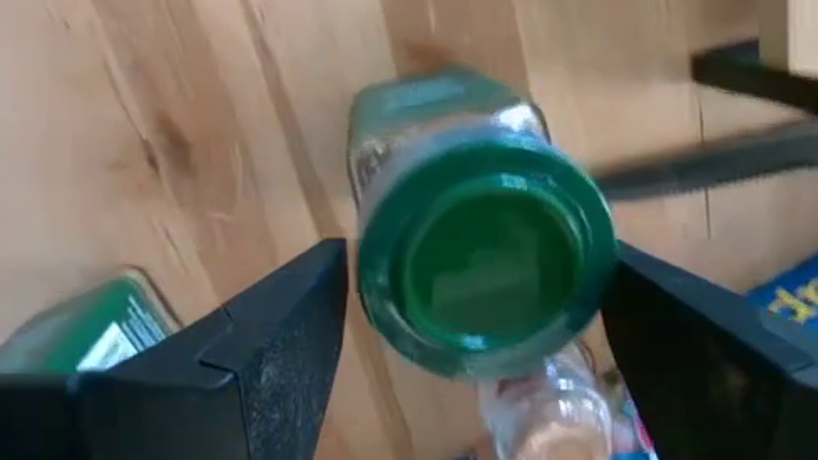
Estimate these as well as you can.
Distance of the green-lidded spice jar @ (485, 251) from the gripper fingertips (cm)? 2.0cm
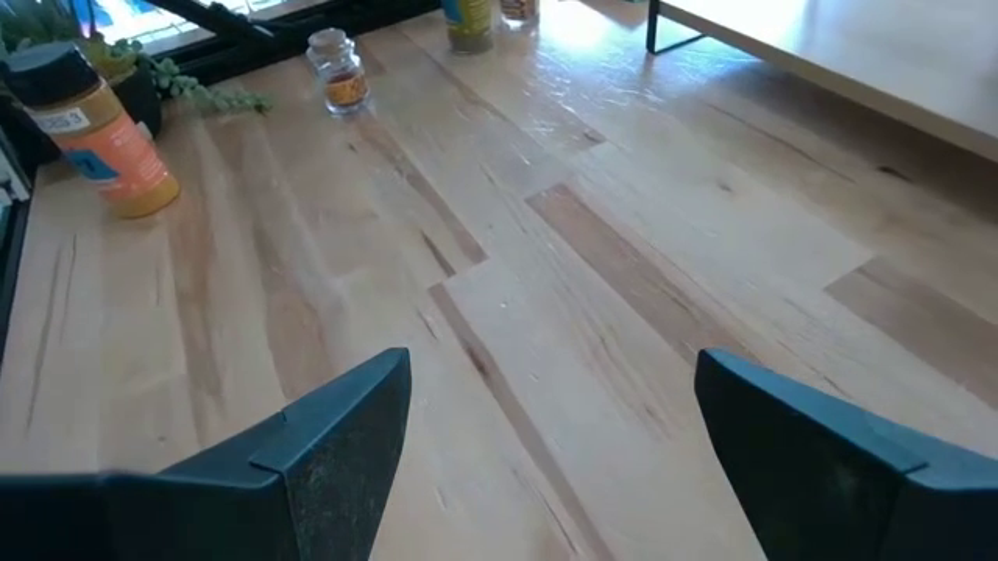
Distance of the black cap from the gripper fingertips (cm)? 37.7cm
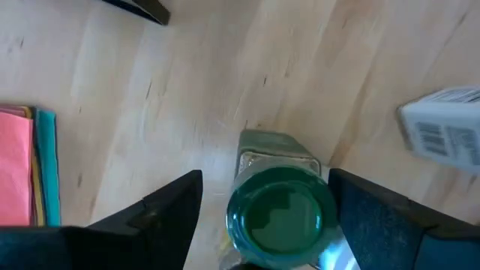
Distance of the green-lidded spice jar from the gripper fingertips (cm)? 1.9cm
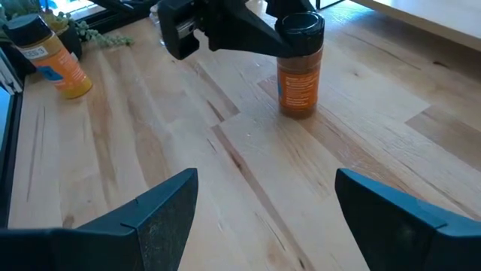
Distance of the black cap @ (27, 29) from the gripper fingertips (cm)? 37.8cm
